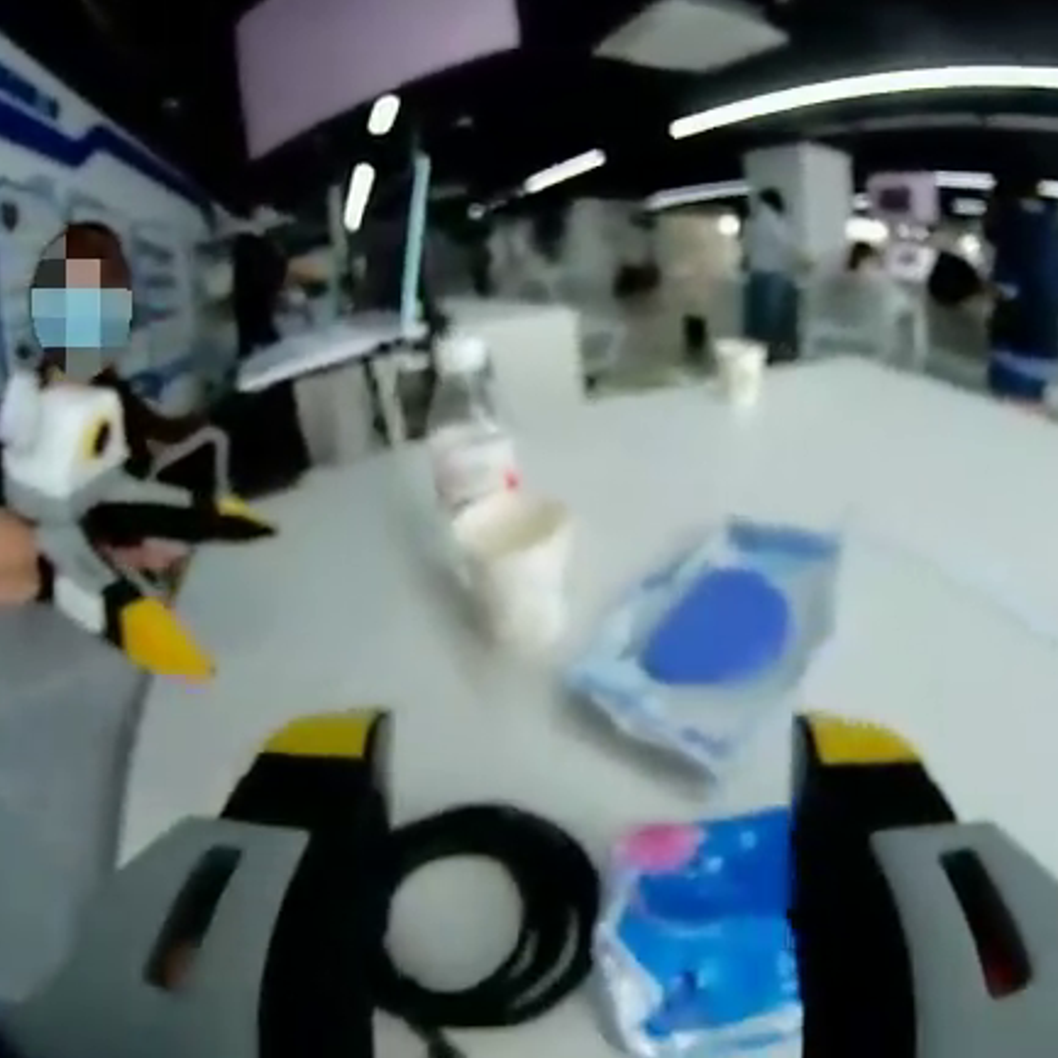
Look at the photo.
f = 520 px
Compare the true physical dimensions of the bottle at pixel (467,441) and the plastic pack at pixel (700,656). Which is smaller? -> bottle
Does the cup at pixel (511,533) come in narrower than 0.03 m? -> No
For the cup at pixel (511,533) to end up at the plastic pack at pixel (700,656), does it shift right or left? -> right
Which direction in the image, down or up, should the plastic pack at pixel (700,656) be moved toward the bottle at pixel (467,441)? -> up
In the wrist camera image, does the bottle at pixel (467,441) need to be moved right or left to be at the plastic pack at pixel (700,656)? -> right
